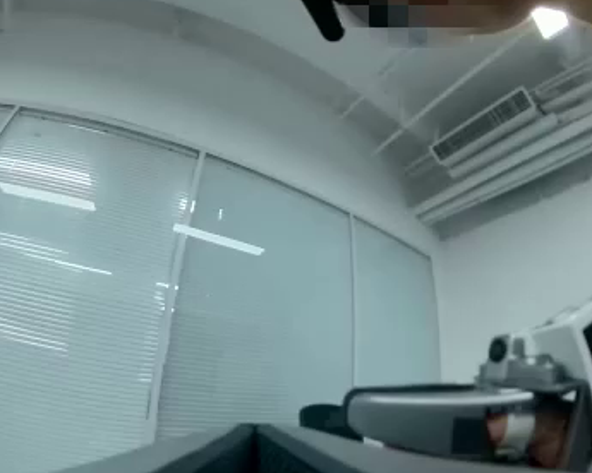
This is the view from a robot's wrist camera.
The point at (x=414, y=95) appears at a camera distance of 2.38 meters.
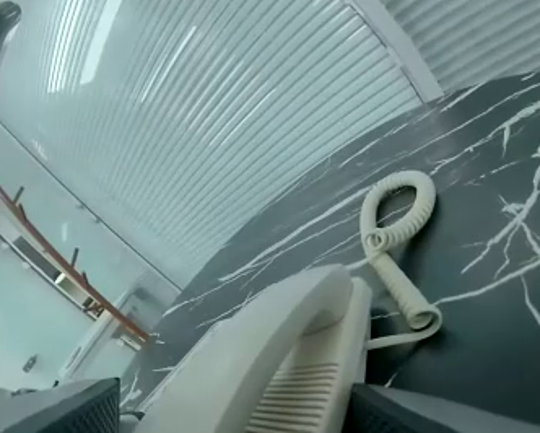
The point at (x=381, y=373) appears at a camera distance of 0.11 meters.
